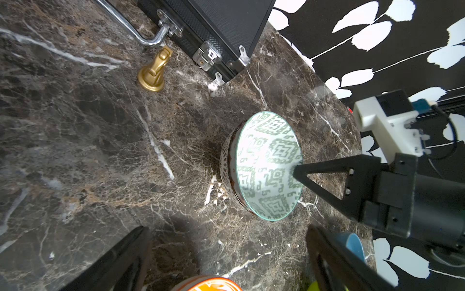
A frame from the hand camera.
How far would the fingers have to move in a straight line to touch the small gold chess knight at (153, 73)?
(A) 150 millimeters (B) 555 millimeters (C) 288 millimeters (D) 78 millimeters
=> (A)
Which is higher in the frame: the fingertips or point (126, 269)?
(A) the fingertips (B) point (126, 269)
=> (A)
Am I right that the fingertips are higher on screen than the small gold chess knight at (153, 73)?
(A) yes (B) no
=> (B)
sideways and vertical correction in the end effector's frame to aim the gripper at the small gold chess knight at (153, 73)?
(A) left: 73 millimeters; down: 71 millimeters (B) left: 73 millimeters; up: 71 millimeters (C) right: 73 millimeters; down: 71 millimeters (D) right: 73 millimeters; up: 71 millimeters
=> (B)
